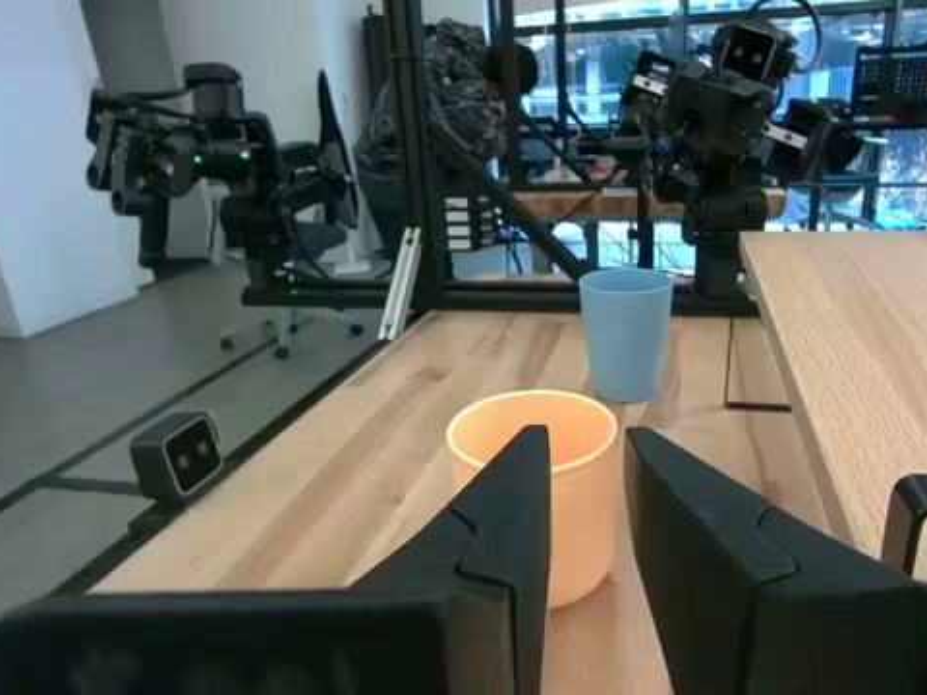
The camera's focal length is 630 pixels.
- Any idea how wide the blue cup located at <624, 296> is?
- about 6.7 cm
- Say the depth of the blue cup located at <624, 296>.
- about 49.4 cm
